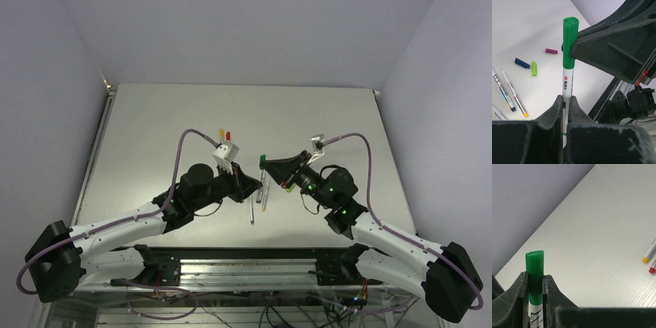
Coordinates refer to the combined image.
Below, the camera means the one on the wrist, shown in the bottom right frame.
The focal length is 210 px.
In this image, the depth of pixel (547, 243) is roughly 664 millimeters.
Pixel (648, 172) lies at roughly 611 millimeters from the camera.
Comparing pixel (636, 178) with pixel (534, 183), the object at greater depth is pixel (534, 183).
